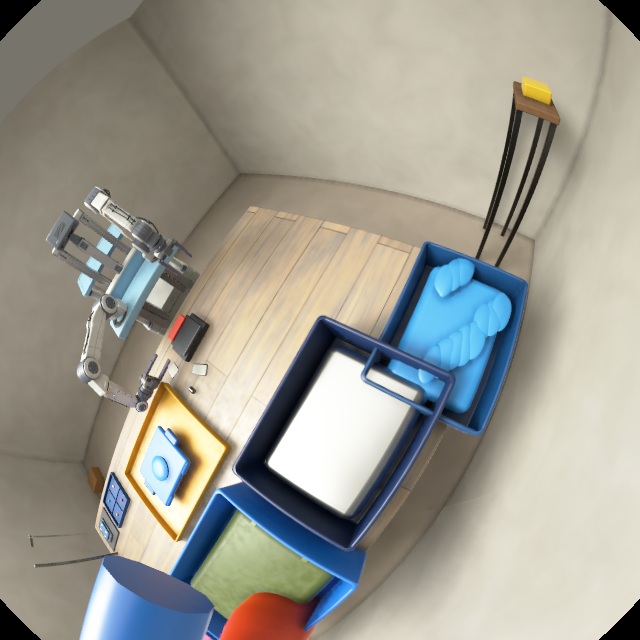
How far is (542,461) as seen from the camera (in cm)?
52.7

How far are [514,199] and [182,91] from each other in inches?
127.75

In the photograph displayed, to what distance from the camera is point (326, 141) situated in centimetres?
183.6

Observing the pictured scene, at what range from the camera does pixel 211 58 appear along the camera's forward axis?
121.2 cm

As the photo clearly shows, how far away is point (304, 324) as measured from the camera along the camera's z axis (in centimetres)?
94.2

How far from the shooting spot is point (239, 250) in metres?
1.195

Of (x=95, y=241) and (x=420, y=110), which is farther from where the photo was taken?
(x=95, y=241)

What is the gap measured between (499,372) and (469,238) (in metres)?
1.484

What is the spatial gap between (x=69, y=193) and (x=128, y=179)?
2.095 ft

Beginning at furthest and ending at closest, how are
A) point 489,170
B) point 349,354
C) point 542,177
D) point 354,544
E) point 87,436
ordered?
point 87,436
point 489,170
point 542,177
point 349,354
point 354,544

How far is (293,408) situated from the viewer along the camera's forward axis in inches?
32.34

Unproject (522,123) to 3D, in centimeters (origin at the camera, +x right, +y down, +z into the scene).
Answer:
(116.1, -112.7, 81.7)

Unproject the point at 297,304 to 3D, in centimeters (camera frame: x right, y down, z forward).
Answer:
(-8.7, -6.0, 98.2)

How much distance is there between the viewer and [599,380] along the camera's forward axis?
407 mm

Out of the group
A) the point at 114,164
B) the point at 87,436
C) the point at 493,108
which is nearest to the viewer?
the point at 493,108

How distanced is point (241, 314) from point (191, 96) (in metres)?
2.660

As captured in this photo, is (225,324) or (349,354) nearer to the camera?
(349,354)

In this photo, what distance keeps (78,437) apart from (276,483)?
341.4 centimetres

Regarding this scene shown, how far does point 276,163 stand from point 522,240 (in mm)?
2526

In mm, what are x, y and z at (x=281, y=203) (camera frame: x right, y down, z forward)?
(-390, -1180, 2388)

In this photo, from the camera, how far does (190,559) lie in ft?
1.920

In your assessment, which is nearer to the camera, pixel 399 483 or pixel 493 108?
pixel 399 483

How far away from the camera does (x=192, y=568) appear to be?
0.623 metres
